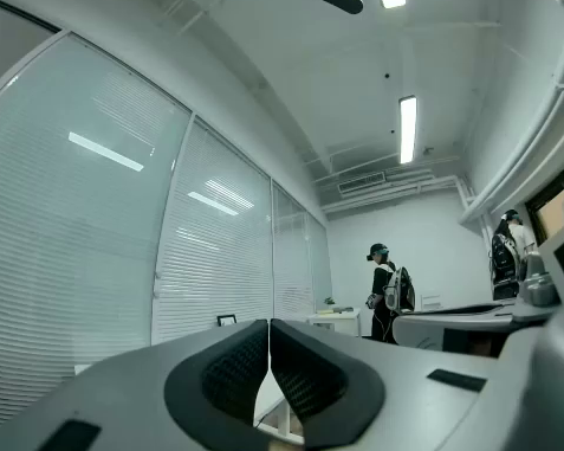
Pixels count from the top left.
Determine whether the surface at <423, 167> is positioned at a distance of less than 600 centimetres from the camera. yes
